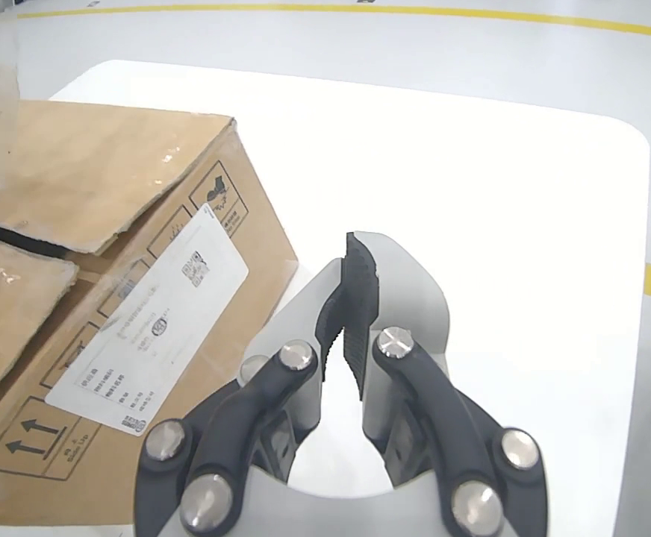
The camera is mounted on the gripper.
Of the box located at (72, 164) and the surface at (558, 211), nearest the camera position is the box located at (72, 164).
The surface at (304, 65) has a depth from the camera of 179.1 cm.
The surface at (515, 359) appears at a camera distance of 26.7 cm.
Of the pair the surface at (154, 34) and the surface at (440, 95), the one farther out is the surface at (154, 34).
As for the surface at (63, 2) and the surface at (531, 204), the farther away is the surface at (63, 2).
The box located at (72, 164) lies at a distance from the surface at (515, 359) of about 33.8 cm.
